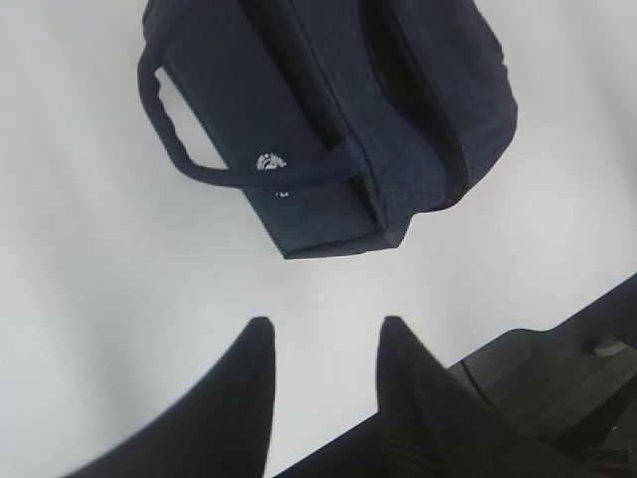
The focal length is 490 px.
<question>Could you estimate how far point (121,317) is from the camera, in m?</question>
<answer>0.375</answer>
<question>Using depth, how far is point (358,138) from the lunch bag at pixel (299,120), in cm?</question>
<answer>7.0</answer>
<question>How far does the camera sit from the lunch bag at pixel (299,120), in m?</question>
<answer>0.301</answer>
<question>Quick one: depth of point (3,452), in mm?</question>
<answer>342</answer>
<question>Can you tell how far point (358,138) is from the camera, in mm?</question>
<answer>243</answer>
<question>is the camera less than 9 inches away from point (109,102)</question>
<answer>no</answer>
